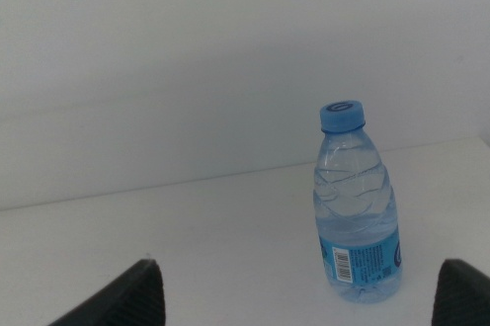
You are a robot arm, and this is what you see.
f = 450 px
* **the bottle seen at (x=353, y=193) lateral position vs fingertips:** right by 2.0 in
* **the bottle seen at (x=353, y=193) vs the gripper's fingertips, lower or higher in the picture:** higher
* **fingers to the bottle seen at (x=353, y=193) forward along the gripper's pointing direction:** 8.0 in
